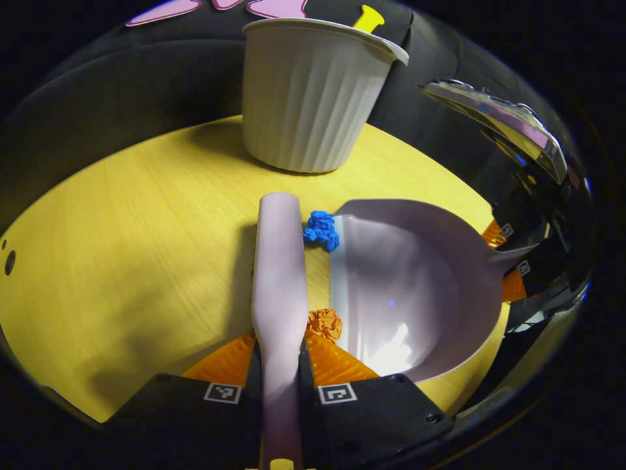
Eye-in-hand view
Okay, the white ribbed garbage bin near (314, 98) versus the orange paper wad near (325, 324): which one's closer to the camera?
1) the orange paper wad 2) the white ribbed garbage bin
1

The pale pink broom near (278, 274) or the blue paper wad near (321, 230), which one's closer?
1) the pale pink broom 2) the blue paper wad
1

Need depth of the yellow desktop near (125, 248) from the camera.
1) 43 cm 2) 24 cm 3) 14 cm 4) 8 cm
3

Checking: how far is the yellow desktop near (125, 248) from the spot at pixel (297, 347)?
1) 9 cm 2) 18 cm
2

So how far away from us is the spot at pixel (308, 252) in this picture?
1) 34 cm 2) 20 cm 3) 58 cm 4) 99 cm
2

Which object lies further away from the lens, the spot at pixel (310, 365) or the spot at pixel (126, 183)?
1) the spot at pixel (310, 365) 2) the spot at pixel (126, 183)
2

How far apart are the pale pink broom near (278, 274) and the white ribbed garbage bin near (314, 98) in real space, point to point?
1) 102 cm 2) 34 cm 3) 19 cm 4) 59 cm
3

